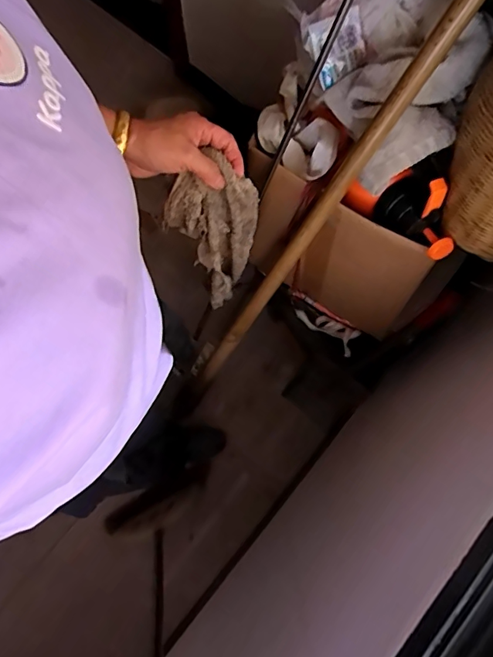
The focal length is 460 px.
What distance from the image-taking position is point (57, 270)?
23.4 cm

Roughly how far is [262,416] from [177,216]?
868 millimetres

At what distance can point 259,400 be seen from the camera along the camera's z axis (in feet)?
4.339

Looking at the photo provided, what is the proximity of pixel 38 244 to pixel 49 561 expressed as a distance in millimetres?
1915

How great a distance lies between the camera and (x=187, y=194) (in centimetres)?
50.9

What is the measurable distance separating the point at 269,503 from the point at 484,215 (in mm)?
980

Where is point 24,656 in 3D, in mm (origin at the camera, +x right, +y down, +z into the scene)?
(-706, 1044, 1445)

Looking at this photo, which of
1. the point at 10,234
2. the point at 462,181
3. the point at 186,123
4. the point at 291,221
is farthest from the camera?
the point at 291,221

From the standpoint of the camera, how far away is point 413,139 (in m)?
0.577

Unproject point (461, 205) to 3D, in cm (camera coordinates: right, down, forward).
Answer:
(26.4, -15.2, 56.6)

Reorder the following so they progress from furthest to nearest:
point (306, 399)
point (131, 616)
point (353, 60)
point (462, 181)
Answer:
point (131, 616) → point (306, 399) → point (353, 60) → point (462, 181)

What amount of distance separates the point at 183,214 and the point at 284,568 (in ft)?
2.765

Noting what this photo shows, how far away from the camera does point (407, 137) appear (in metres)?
0.577

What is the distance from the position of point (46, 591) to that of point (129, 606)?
30.3 centimetres

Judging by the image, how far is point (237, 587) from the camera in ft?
3.305

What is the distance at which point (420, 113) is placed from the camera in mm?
584

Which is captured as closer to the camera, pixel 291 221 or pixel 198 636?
pixel 291 221

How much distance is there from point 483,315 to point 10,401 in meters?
0.820

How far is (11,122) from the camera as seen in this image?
0.741 ft

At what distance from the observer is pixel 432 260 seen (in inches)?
24.77

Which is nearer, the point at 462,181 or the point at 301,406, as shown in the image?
the point at 462,181

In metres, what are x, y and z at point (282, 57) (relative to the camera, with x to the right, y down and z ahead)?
(0.083, -0.632, 1.062)

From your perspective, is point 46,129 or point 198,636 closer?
point 46,129
